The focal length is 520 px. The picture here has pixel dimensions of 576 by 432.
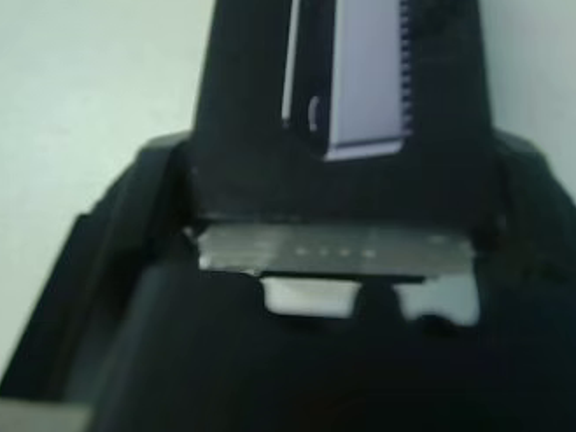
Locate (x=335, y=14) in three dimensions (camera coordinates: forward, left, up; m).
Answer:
(0.102, -0.009, 0.041)

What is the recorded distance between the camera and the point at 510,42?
0.522 feet

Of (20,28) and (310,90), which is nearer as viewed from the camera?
(310,90)

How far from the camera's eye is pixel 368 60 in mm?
97

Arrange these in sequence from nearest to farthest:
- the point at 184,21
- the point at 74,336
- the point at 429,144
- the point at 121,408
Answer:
the point at 121,408 < the point at 74,336 < the point at 429,144 < the point at 184,21

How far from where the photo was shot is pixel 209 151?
95mm

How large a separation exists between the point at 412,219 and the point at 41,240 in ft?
0.439

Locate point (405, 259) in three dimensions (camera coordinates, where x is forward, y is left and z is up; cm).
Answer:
(9.6, -2.2, -0.8)

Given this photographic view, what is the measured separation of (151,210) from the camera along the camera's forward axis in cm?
8.5

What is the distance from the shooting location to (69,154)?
17.8cm

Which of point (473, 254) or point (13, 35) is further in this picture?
point (13, 35)

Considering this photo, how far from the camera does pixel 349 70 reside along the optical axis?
0.097 meters

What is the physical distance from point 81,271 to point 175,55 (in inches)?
4.62

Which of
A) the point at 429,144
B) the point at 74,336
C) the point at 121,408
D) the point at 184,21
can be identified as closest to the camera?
the point at 121,408

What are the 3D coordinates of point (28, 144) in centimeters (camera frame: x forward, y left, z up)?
(18.1, 8.7, 2.4)

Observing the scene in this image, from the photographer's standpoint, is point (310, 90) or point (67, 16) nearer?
point (310, 90)

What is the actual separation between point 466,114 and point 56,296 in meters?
0.072

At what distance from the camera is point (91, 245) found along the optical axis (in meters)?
0.082

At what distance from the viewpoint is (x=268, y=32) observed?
102 mm

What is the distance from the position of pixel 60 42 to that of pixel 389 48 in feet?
0.440

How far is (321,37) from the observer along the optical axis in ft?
0.328

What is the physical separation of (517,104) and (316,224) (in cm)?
10.3

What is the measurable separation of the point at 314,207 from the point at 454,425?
0.049m
